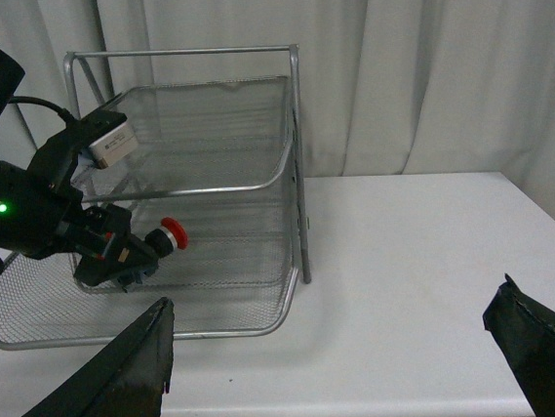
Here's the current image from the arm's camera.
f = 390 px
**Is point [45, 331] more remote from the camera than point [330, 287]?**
No

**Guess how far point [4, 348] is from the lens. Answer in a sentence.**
The camera is separated from point [4, 348] by 12.0 in.

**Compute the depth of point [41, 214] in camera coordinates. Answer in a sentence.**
Point [41, 214] lies at roughly 10.5 in from the camera.

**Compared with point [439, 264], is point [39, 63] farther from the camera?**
Yes

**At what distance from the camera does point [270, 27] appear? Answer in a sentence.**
By my estimate, point [270, 27] is 23.6 in from the camera.

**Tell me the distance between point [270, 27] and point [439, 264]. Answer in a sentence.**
Going straight from point [270, 27] to point [439, 264] covers 17.0 in.

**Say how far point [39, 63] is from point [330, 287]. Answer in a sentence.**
The segment joining point [39, 63] and point [330, 287] has a length of 22.7 in.

